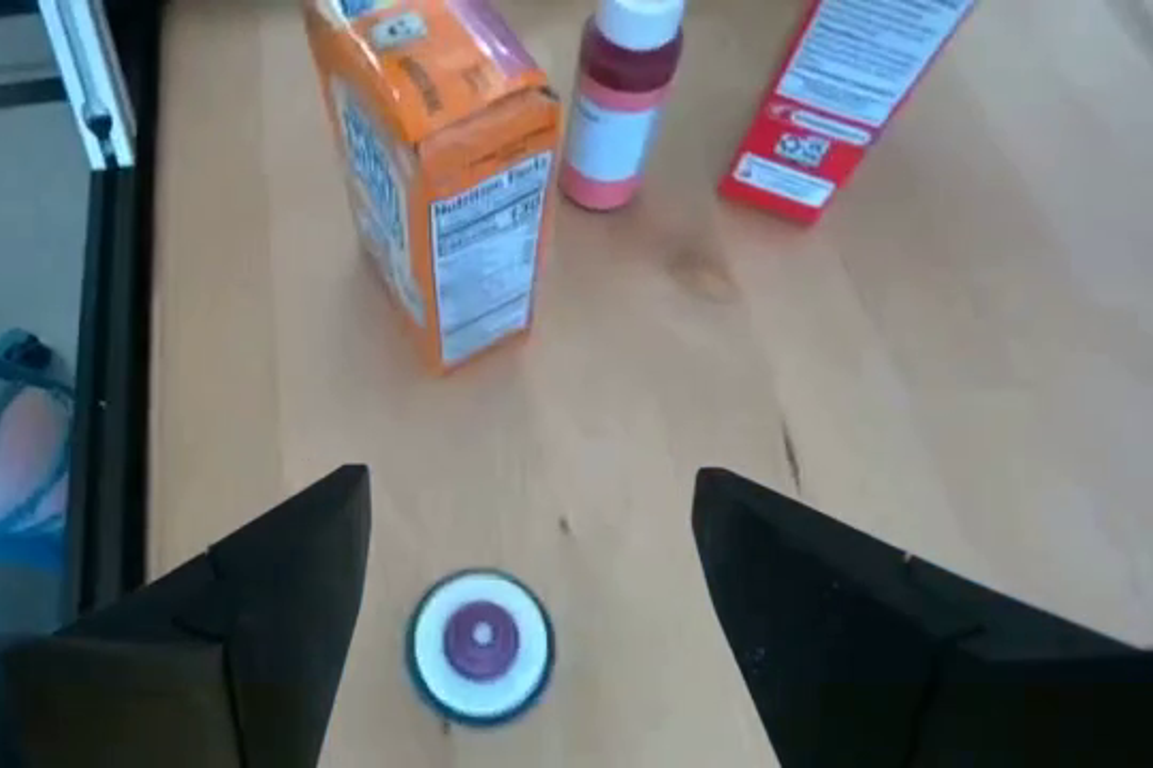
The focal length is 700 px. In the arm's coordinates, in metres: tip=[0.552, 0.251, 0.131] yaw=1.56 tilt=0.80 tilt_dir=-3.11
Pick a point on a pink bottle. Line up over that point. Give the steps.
Pink bottle: pixel (618, 105)
Where the gripper would land: (526, 609)
Gap right in the image: about 0.036 m
Gap up in the image: about 0.162 m
Image right, in the arm's axes = (cos(yaw), sin(yaw)) = (cos(1.56), sin(1.56)) = (0.011, 1.000)
Image up, in the arm's axes = (-sin(yaw), cos(yaw)) = (-1.000, 0.011)
Move = gap right * image right + gap up * image up = 0.036 * (0.011, 1.000) + 0.162 * (-1.000, 0.011) = (-0.162, 0.038) m
Goal = tip + move = (0.552, 0.251) + (-0.162, 0.038) = (0.390, 0.289) m
Length of the move = sqrt((-0.162)^2 + 0.038^2) = 0.166 m
Lined up before the move (within 0.02 m)? 0.166 >= 0.02, so no
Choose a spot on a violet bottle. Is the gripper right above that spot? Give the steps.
Violet bottle: pixel (479, 643)
Where the gripper would land: (526, 609)
Gap right in the image: about -0.011 m
Gap up in the image: about -0.019 m
Image right, in the arm's axes = (cos(yaw), sin(yaw)) = (cos(1.56), sin(1.56)) = (0.011, 1.000)
Image up, in the arm's axes = (-sin(yaw), cos(yaw)) = (-1.000, 0.011)
Move = gap right * image right + gap up * image up = -0.011 * (0.011, 1.000) + (-0.019) * (-1.000, 0.011) = (0.019, -0.011) m
Goal = tip + move = (0.552, 0.251) + (0.019, -0.011) = (0.571, 0.240) m
Length of the move = sqrt(0.019^2 + (-0.011)^2) = 0.022 m
Lined up (within 0.02 m)? 0.022 >= 0.02, so no
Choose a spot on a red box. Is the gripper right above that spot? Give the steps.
Red box: pixel (838, 105)
Where the gripper would land: (526, 609)
Gap right in the image: about 0.111 m
Gap up in the image: about 0.157 m
Image right, in the arm's axes = (cos(yaw), sin(yaw)) = (cos(1.56), sin(1.56)) = (0.011, 1.000)
Image up, in the arm's axes = (-sin(yaw), cos(yaw)) = (-1.000, 0.011)
Move = gap right * image right + gap up * image up = 0.111 * (0.011, 1.000) + 0.157 * (-1.000, 0.011) = (-0.156, 0.113) m
Goal = tip + move = (0.552, 0.251) + (-0.156, 0.113) = (0.396, 0.364) m
Length of the move = sqrt((-0.156)^2 + 0.113^2) = 0.193 m
Lined up (within 0.02 m)? 0.193 >= 0.02, so no
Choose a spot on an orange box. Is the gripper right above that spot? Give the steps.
Orange box: pixel (434, 158)
Where the gripper would land: (526, 609)
Gap right in the image: about -0.021 m
Gap up in the image: about 0.085 m
Image right, in the arm's axes = (cos(yaw), sin(yaw)) = (cos(1.56), sin(1.56)) = (0.011, 1.000)
Image up, in the arm's axes = (-sin(yaw), cos(yaw)) = (-1.000, 0.011)
Move = gap right * image right + gap up * image up = -0.021 * (0.011, 1.000) + 0.085 * (-1.000, 0.011) = (-0.085, -0.020) m
Goal = tip + move = (0.552, 0.251) + (-0.085, -0.020) = (0.467, 0.231) m
Length of the move = sqrt((-0.085)^2 + (-0.020)^2) = 0.087 m
Lined up (within 0.02 m)? 0.087 >= 0.02, so no
